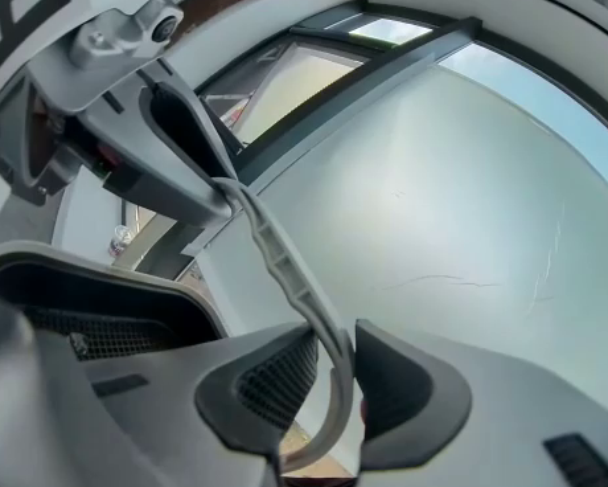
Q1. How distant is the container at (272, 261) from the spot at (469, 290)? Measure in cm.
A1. 47.6

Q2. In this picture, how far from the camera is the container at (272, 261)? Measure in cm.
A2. 11.3

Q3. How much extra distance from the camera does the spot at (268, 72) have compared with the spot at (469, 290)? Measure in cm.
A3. 70.8

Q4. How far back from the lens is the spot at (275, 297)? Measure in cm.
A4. 53.9

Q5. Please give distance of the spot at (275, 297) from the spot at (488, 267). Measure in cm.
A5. 54.8

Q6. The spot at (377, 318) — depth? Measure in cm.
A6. 42.7

